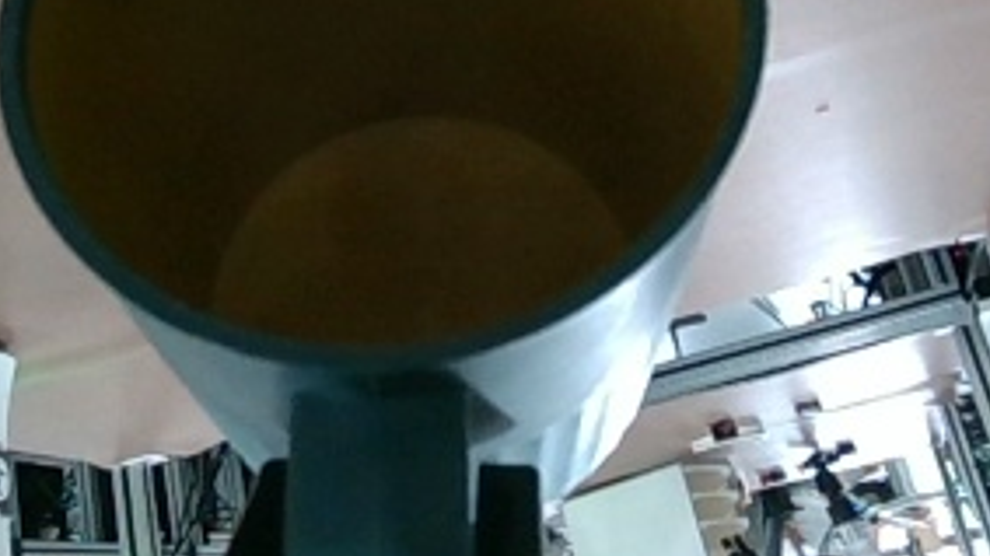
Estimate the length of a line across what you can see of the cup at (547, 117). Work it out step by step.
Physical size ≈ 6.9 cm
Endpoints: (149, 333), (762, 2)
Size in the image = √((762 − 149)² + (333 − 2)²) = 697 px
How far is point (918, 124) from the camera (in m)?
1.20
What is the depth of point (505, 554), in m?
0.14
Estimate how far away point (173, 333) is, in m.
0.12
